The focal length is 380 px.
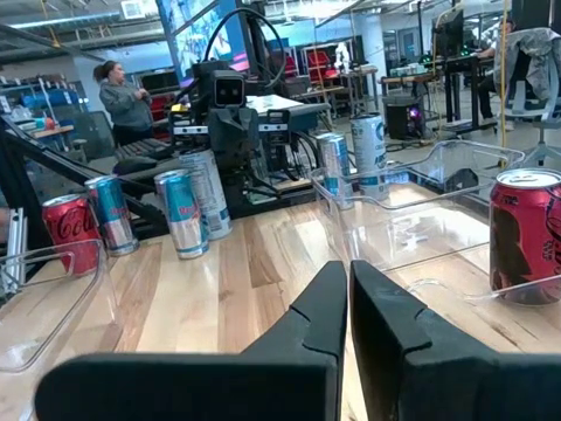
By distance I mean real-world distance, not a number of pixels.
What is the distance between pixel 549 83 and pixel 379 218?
3178mm

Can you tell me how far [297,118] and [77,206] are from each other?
0.761 m

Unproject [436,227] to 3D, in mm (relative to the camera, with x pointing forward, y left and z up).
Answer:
(547, -231, -25)

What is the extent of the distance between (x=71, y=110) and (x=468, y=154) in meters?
4.546

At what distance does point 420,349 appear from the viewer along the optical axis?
59mm

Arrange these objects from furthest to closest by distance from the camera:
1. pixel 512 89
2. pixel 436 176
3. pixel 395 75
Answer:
pixel 395 75
pixel 512 89
pixel 436 176

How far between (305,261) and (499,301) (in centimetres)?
24.7

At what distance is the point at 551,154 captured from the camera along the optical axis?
10.612 feet

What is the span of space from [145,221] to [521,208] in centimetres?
65.1

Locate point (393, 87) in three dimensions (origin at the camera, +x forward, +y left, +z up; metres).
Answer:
(4.952, -1.500, 1.635)

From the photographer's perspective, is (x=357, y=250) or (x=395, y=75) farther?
(x=395, y=75)

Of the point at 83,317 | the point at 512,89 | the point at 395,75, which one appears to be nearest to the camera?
the point at 83,317

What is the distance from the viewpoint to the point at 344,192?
684 millimetres

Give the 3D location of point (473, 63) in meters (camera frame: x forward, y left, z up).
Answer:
(4.190, -2.215, 1.681)

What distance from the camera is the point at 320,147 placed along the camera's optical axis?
679 mm

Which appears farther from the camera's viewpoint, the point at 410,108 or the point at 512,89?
the point at 410,108

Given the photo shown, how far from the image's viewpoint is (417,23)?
4484mm

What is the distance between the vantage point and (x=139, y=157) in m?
1.177

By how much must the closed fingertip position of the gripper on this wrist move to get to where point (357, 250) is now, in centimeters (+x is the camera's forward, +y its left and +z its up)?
(41.8, -8.9, -3.7)

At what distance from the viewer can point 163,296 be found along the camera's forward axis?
0.509m

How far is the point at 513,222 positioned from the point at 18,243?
2.395 ft

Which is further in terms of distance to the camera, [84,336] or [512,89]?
[512,89]

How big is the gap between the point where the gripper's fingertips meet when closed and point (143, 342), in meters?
0.375

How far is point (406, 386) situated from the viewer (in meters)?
0.059

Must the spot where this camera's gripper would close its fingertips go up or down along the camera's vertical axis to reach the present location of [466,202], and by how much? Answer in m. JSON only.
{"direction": "up", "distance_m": 0.032}

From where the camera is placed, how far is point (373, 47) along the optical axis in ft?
15.278

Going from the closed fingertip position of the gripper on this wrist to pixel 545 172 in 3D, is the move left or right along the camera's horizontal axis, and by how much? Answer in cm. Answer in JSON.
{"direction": "right", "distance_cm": 22.7}
